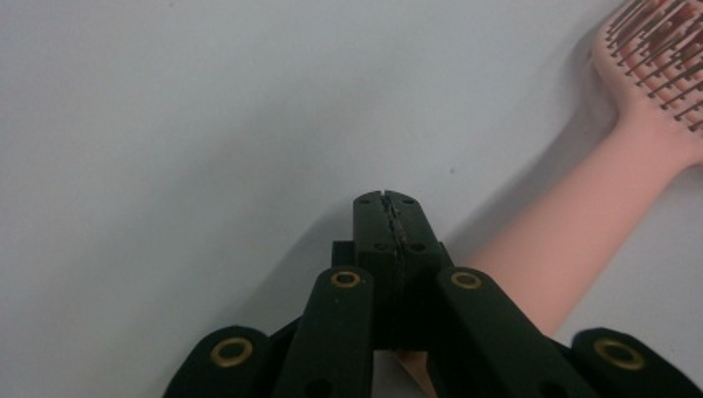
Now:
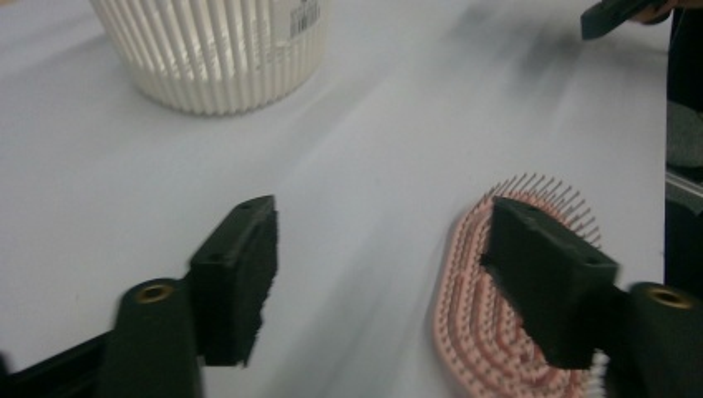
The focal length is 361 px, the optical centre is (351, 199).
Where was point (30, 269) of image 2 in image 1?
out of view
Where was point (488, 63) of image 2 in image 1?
out of view
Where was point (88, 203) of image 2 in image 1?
out of view
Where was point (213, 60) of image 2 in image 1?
out of view
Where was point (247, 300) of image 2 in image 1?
on the gripper
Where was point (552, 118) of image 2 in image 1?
out of view
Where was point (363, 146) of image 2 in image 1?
out of view
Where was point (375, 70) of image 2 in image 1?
out of view
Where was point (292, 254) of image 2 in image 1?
out of view
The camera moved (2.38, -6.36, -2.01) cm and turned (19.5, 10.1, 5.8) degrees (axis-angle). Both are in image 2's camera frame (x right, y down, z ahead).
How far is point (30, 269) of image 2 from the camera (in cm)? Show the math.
In image 1: out of view, so can't triangulate
Depth ≈ 16.9 cm
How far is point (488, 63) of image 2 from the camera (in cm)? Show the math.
In image 1: out of view, so can't triangulate
Depth ≈ 32.6 cm
